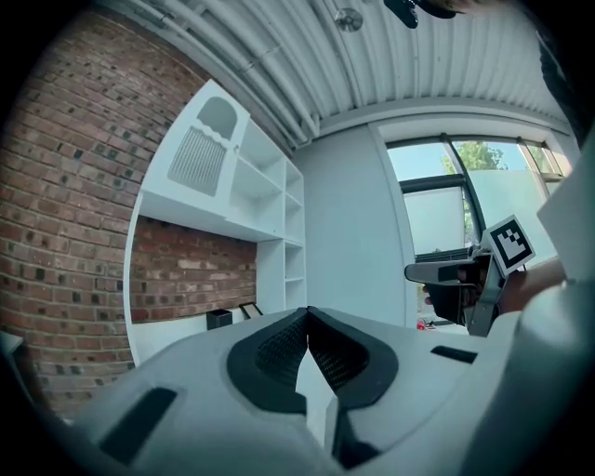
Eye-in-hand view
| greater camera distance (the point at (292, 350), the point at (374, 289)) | point at (374, 289) |
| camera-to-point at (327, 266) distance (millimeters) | 1241 |
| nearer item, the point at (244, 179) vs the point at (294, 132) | point at (244, 179) |
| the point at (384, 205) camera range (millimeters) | 1129 |
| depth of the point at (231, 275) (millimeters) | 805 |
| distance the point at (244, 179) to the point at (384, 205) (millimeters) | 1137 |
